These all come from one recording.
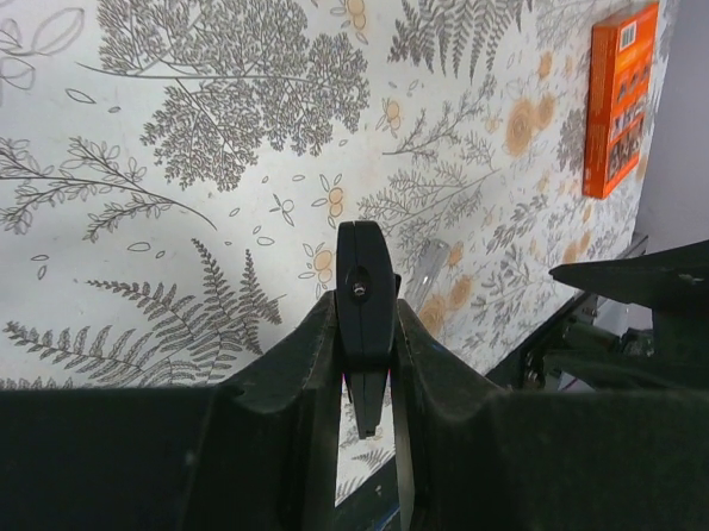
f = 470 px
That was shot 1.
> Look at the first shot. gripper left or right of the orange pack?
left
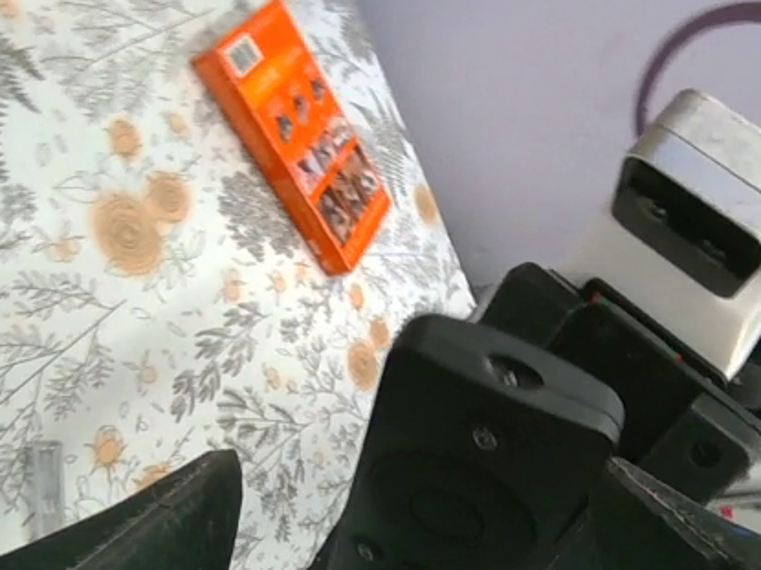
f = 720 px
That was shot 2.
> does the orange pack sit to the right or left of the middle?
left
